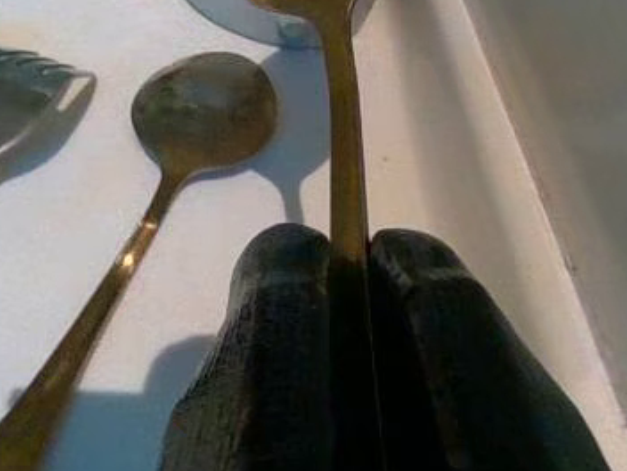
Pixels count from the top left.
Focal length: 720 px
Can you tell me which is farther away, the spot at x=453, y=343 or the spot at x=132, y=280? The more distant is the spot at x=132, y=280.
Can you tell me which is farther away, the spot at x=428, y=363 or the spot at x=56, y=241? The more distant is the spot at x=56, y=241.
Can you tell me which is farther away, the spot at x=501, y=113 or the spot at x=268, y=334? The more distant is the spot at x=501, y=113.
